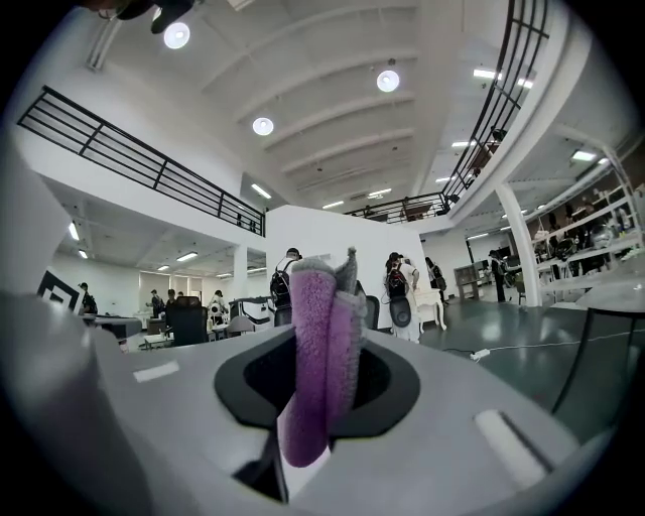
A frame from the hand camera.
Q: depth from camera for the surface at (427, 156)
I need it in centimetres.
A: 447.4 centimetres
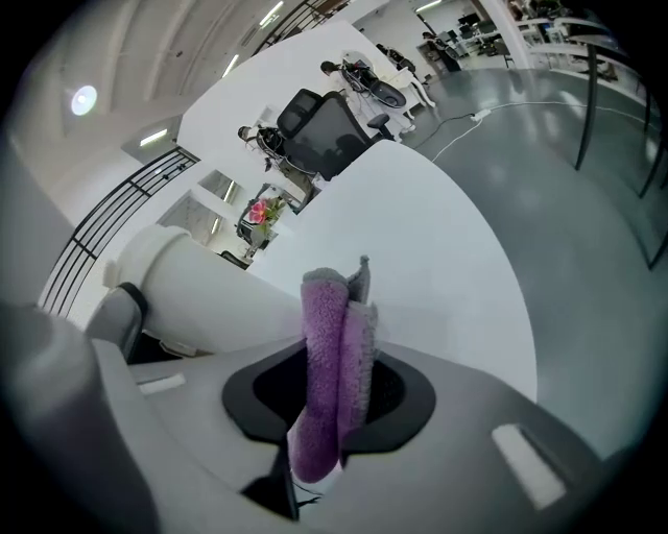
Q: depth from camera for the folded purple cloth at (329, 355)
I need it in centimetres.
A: 7.6 centimetres
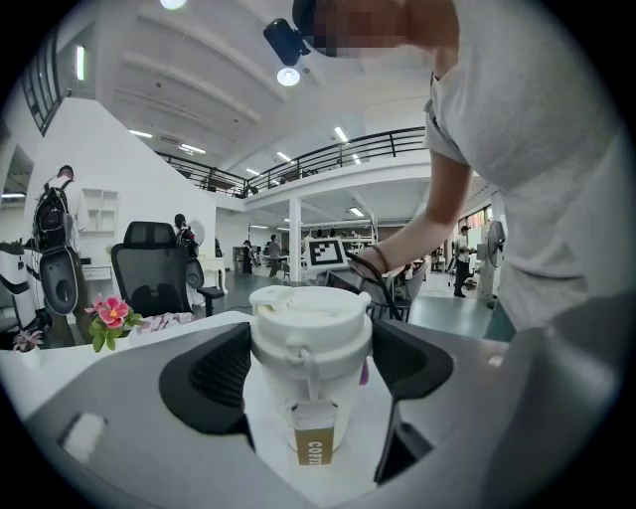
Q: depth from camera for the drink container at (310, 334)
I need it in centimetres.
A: 6.4 centimetres
